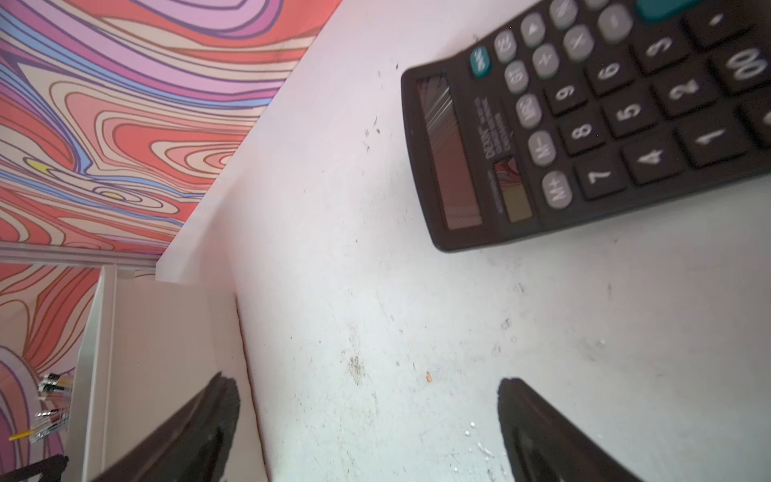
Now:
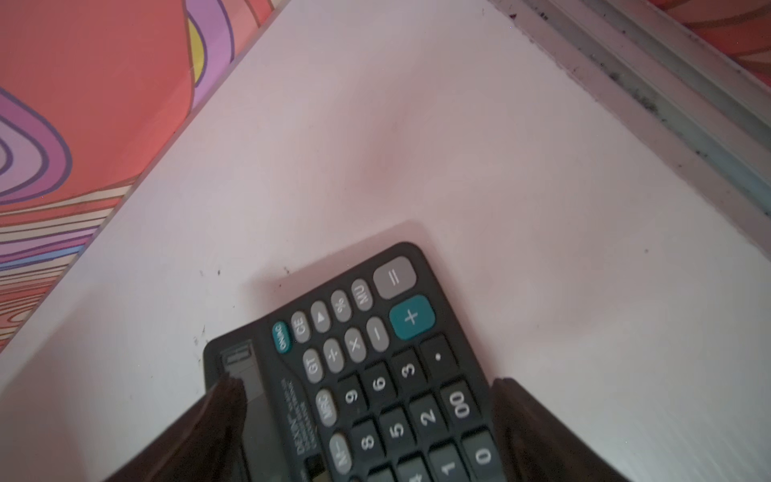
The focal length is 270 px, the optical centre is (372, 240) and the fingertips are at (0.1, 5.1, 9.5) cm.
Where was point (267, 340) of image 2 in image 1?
[463, 68]
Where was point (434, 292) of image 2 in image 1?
out of view
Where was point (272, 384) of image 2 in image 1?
[464, 105]
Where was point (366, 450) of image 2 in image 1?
[578, 139]
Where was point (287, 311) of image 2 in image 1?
[490, 36]
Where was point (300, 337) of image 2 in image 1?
[504, 54]
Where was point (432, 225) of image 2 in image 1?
out of view
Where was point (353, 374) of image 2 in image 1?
[573, 69]
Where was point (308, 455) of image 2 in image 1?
[499, 157]
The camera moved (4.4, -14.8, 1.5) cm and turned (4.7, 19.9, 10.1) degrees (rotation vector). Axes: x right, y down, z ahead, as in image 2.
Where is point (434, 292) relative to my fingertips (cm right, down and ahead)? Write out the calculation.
In image 1: out of view, so can't triangulate
Estimated depth: about 14.8 cm
Right of the camera: about 3.4 cm
Down from the camera: about 2.6 cm
From the fingertips = (right, down, depth) - fingertips = (3.4, 2.6, 14.8) - (0.1, 5.1, 9.5) = (3.3, -2.5, 5.3) cm
Between the fingers? no
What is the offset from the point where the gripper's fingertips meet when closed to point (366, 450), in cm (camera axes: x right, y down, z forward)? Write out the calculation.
In image 1: (578, 139)
Lens distortion: small
Corrected for the turn = (578, 139) rotated by (-4.7, -19.9, -10.1) degrees = (440, 156)
Disparity in y = 156 - 450 = -294 px
Pixels from centre = 156 - 240 = -84 px
Depth = (focal length * move down - pixels from centre * move ahead) / disparity = (270 * (-14.8) - (-84) * 1.5) / (-294) = (-3996 - (-126)) / (-294) = -3870 / (-294) = 13.2 cm
Right of the camera: about -0.3 cm
Down from the camera: about 9.6 cm
From the fingertips = (right, down, depth) - fingertips = (-0.3, 9.6, 13.2) - (0.1, 5.1, 9.5) = (-0.4, 4.5, 3.7) cm
Between the fingers? no
